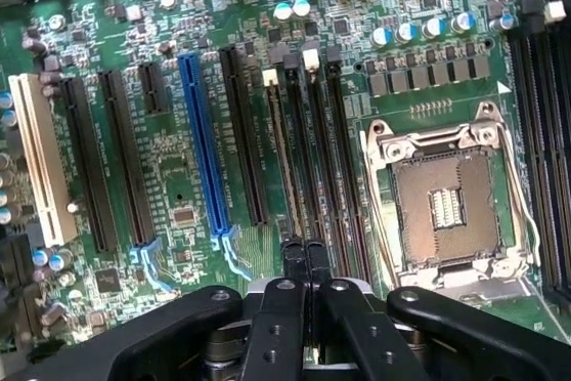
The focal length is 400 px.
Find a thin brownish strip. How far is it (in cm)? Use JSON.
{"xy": [282, 158], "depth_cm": 20.4}
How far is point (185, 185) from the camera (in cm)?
20.9
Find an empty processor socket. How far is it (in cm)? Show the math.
Pixel: (448, 202)
Edges: (438, 155), (453, 262)
Apparent size = sqrt((453 - 438)^2 + (262 - 155)^2) = 108 px
Physical size ≈ 5.7 cm
Depth = focal length * physical size / apparent size = 400 * 5.7 / 108 = 21.1 cm
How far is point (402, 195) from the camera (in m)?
0.205
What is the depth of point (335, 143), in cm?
20.3
